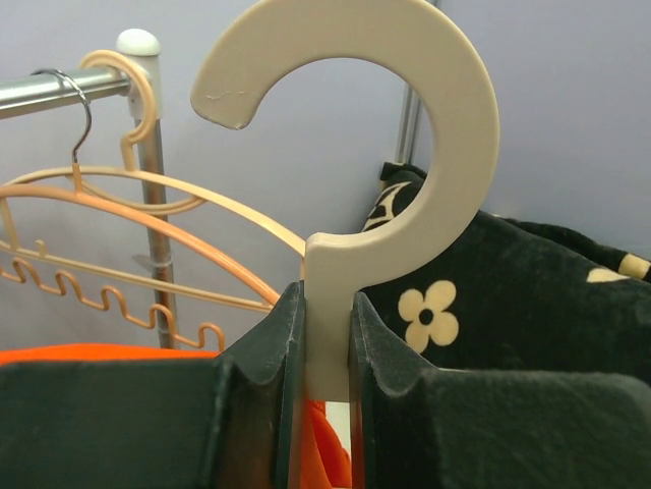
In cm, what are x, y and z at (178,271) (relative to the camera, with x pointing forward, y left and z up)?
(60.4, 23.4, -3.5)

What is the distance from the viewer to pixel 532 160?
2.218ft

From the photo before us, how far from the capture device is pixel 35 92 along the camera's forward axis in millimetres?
230

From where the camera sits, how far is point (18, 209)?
0.432 meters

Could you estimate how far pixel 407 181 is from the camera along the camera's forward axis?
779mm

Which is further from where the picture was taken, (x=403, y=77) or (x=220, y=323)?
(x=220, y=323)

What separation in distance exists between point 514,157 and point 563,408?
0.749 m

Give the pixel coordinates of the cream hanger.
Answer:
(464, 153)

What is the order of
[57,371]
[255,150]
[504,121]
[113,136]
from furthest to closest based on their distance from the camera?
[504,121] > [255,150] > [113,136] > [57,371]

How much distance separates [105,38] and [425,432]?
522 mm

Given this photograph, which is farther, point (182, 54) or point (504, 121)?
point (504, 121)

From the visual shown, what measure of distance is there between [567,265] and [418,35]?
553mm

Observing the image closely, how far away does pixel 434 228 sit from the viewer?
4.25 inches

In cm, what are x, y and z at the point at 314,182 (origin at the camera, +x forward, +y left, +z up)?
(72.0, 3.0, 11.8)

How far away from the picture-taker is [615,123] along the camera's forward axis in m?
0.579

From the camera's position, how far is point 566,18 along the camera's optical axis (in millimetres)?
583

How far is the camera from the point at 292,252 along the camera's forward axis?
2.489ft

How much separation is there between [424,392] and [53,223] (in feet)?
1.782
